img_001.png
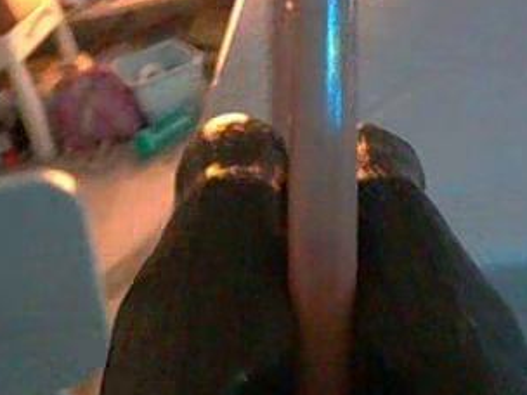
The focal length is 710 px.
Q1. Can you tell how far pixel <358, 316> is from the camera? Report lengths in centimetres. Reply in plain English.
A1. Pixel <358, 316> sits about 6.5cm away.

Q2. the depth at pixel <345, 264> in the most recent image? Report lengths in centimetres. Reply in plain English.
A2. Its depth is about 6.6cm.

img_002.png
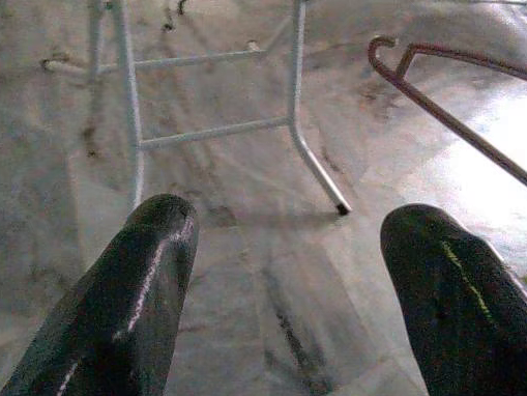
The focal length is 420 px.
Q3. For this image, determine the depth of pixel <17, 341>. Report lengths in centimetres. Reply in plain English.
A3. About 66.8cm.

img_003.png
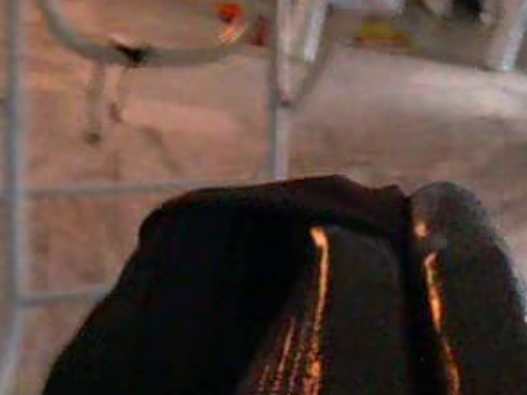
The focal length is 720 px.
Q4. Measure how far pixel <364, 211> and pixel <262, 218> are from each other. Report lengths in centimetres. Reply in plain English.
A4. That's roughly 1.4cm.

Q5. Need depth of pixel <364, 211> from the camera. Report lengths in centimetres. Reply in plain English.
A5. I'd say 8.9cm.

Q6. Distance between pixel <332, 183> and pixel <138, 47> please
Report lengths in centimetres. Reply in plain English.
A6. Roughly 81.6cm in a straight line.

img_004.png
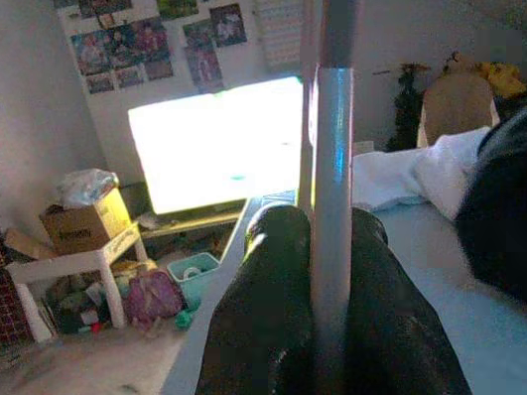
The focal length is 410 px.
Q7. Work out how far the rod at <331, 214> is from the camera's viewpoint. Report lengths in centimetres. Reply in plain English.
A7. Approximately 6.7cm.

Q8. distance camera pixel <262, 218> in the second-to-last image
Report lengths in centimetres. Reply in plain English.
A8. Somewhere near 9.4cm.

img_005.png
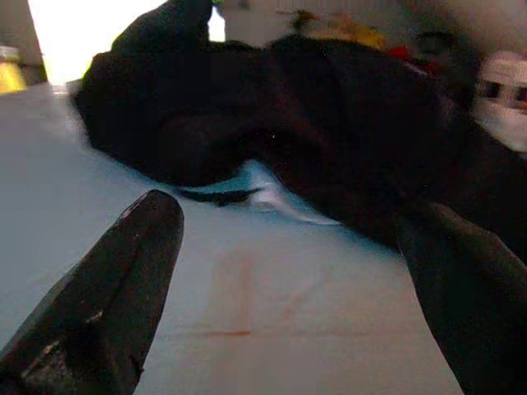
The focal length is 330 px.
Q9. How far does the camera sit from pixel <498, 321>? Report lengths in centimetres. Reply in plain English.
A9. I'd estimate 6.3cm.

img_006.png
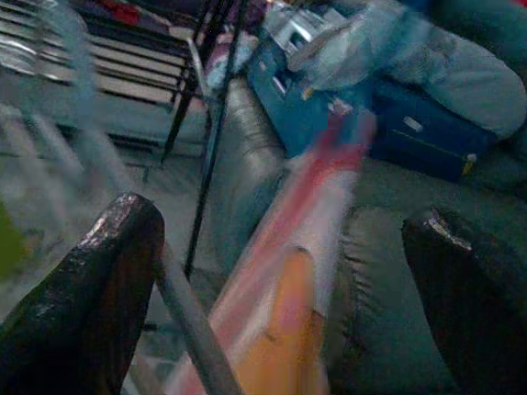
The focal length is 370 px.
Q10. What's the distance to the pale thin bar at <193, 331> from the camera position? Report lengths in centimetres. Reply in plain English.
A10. 9.9cm or so.

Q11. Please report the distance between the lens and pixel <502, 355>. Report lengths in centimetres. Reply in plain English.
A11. I'd say 6.6cm.

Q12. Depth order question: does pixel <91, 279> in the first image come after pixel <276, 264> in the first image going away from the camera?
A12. yes

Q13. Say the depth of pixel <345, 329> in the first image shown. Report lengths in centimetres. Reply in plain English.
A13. Estimated at 6.5cm.

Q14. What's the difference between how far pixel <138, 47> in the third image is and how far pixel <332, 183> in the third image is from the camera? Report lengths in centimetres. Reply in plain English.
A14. About 78.0cm.

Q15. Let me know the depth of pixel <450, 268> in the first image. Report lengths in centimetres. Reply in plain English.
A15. Around 6.5cm.

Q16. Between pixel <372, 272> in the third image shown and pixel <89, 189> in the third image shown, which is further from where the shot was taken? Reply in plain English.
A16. Pixel <89, 189> in the third image shown is further.

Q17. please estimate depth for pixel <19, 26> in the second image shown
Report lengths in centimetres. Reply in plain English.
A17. Roughly 104.9cm.

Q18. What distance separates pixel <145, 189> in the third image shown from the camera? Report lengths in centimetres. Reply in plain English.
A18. Depth: 111.8cm.

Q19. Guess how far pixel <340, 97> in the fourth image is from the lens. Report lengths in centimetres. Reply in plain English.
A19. I'd say 7.2cm.

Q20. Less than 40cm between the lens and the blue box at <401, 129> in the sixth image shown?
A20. no

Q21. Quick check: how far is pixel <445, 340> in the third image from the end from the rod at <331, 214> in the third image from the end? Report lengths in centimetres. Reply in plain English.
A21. Somewhere around 2.6cm.

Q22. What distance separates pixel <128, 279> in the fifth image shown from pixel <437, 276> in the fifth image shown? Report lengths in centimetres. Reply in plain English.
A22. That's roughly 7.0cm.

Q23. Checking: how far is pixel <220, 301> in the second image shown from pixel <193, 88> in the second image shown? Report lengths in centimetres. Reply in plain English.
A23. Close to 55.9cm.

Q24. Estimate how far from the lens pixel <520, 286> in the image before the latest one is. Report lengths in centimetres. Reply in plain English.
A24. Depth: 6.2cm.

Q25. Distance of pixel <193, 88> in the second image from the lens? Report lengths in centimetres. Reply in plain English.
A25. About 106.2cm from the camera.

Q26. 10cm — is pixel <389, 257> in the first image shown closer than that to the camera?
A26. yes

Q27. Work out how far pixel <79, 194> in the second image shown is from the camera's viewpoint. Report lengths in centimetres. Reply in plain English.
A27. 84.0cm or so.

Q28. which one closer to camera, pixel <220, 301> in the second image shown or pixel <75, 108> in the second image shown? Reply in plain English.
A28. That's pixel <220, 301> in the second image shown.

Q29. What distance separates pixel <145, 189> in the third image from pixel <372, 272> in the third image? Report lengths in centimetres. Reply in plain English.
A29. Best guess: 106.4cm.

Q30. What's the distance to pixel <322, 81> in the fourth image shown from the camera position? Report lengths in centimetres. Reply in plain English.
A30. It's 7.4cm away.

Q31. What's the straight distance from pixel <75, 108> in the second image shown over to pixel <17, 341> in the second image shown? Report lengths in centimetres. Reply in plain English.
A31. 51.5cm

